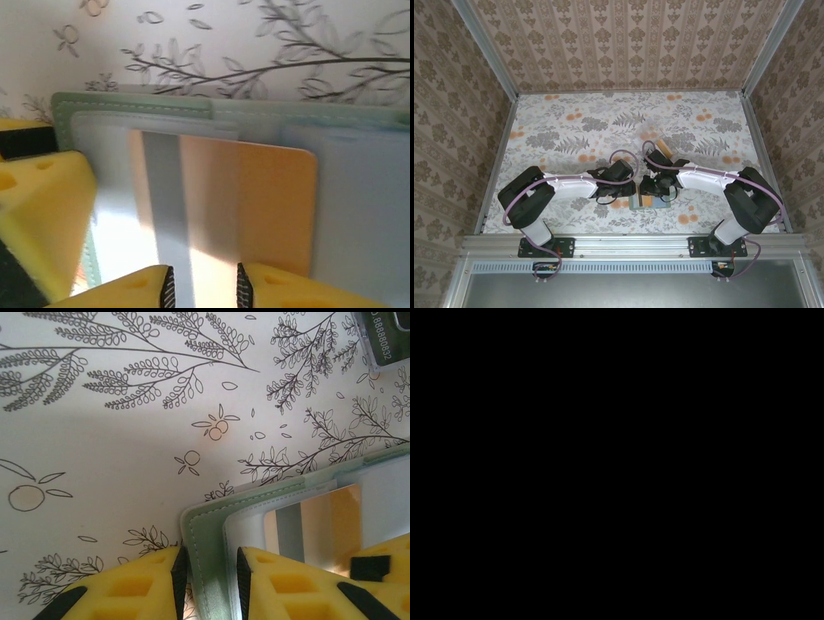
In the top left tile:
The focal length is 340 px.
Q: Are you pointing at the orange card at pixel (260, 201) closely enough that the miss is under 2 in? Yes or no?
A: Yes
